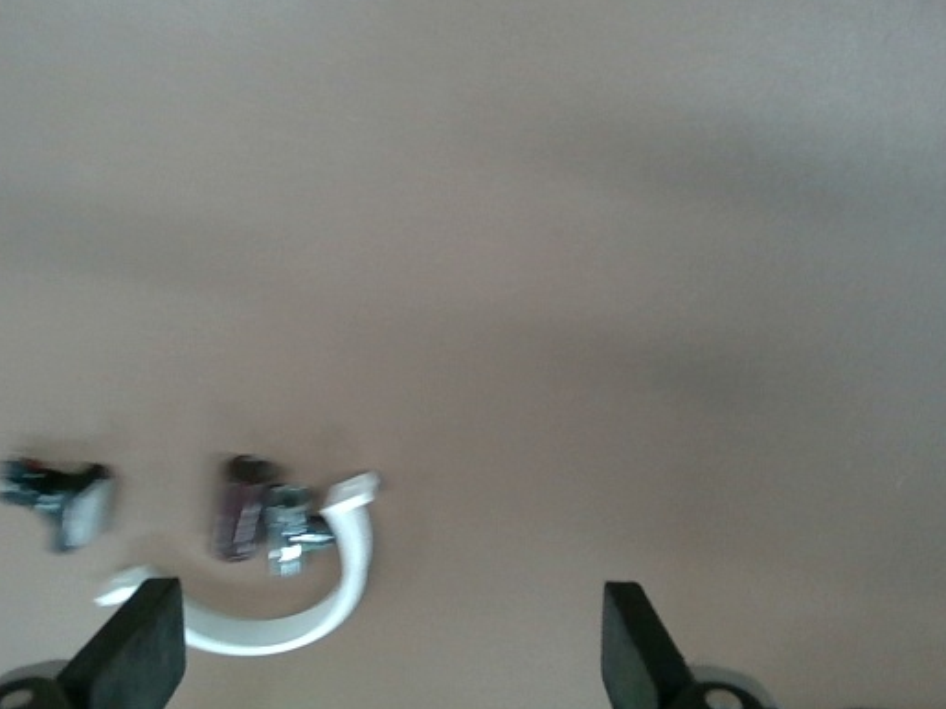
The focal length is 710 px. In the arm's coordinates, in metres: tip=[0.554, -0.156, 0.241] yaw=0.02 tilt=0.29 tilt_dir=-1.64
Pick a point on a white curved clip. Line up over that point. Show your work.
White curved clip: at (213, 632)
Spot straight below the gripper: (429, 300)
Gap right in the image ≈ -0.150 m
Gap up in the image ≈ -0.232 m
Image right, in the arm's axes = (cos(yaw), sin(yaw)) = (cos(0.02), sin(0.02)) = (1.000, 0.020)
Image up, in the arm's axes = (-sin(yaw), cos(yaw)) = (-0.020, 1.000)
Move = gap right · image right + gap up · image up = -0.150 · (1.000, 0.020) + (-0.232) · (-0.020, 1.000) = (-0.145, -0.235) m
New position = tip + move = (0.554, -0.156) + (-0.145, -0.235) = (0.409, -0.391) m
Distance to move = √((-0.145)² + (-0.235)²) = 0.276 m
Lined up before moving (within 0.02 m)? 0.276 ≥ 0.02, so no
